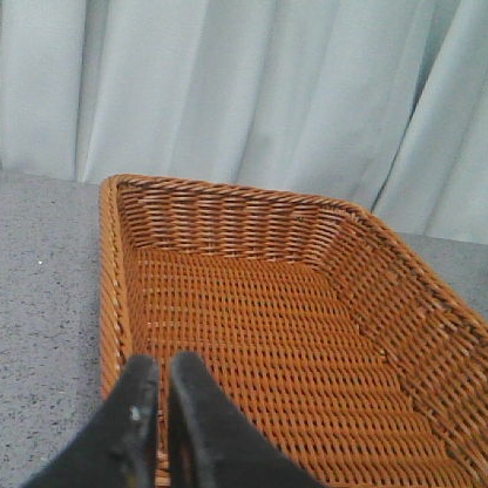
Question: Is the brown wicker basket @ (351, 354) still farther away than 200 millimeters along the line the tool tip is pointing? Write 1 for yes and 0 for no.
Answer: 1

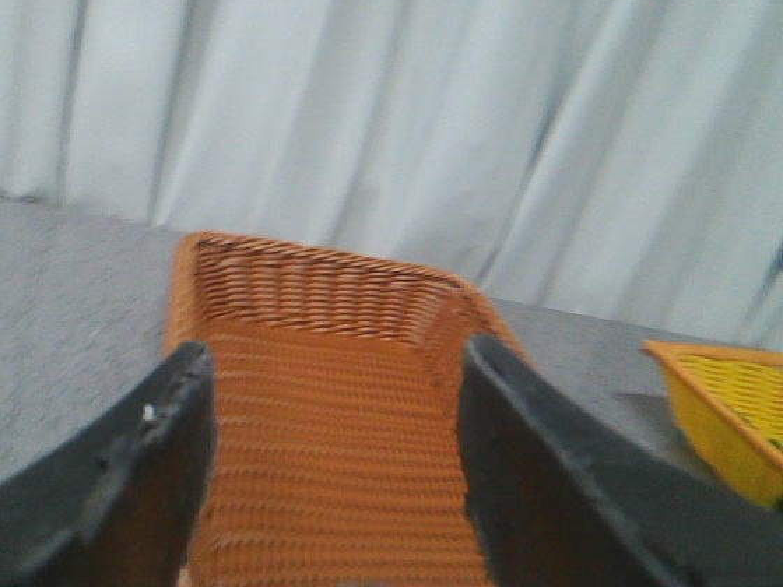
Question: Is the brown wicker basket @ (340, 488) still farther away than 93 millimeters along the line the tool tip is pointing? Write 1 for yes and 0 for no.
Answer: 1

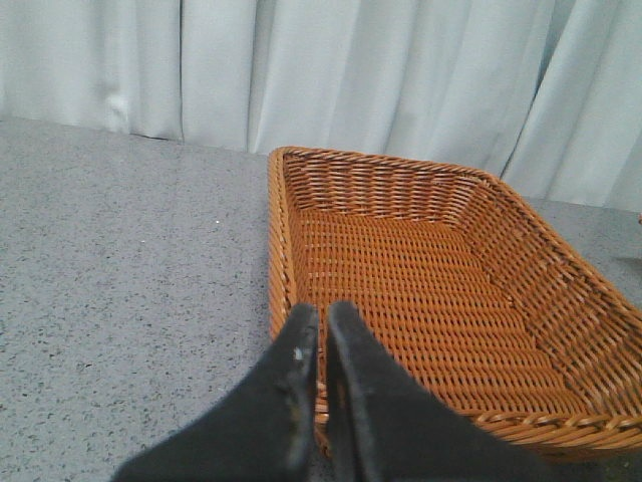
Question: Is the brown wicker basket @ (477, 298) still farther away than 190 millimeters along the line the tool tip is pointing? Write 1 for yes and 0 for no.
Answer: 1

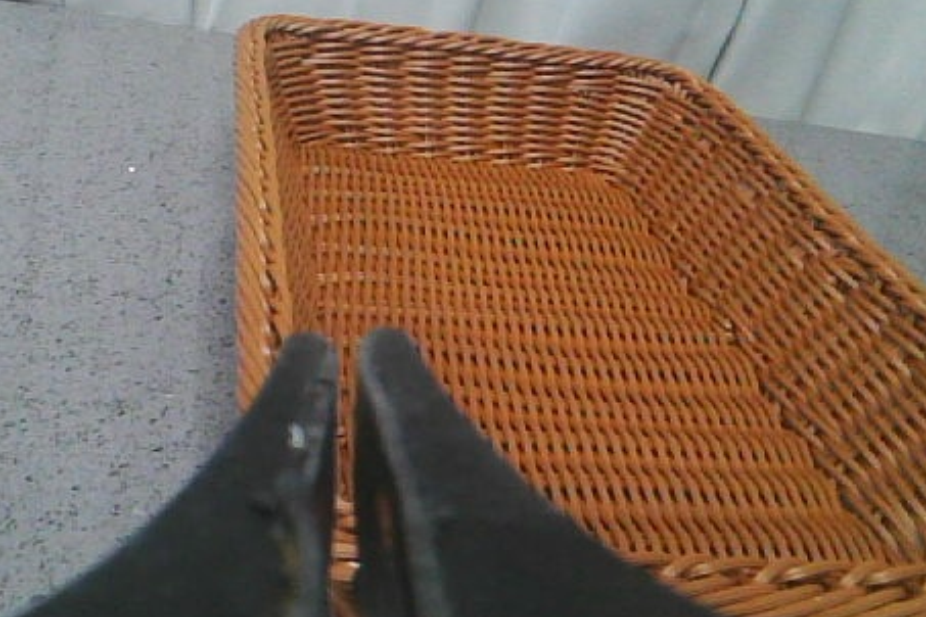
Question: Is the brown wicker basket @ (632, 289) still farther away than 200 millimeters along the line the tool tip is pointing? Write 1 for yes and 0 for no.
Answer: 1

